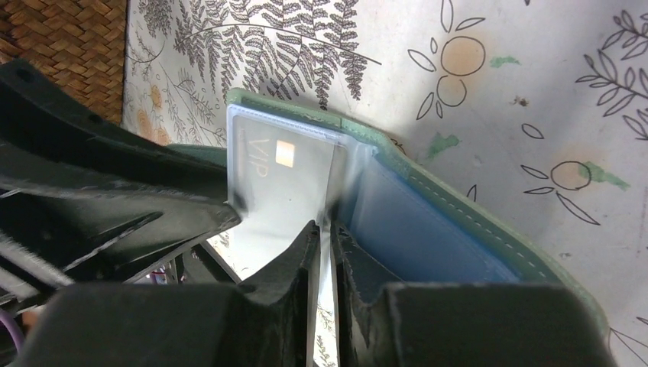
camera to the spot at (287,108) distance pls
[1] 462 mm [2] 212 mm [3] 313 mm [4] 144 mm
4
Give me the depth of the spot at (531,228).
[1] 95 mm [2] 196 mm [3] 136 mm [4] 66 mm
1
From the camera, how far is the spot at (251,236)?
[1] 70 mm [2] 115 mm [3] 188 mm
3
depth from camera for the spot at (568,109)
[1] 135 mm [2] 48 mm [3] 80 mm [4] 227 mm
3
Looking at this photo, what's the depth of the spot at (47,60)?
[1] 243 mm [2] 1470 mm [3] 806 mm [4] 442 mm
1
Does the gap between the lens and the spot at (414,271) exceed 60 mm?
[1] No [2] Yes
2
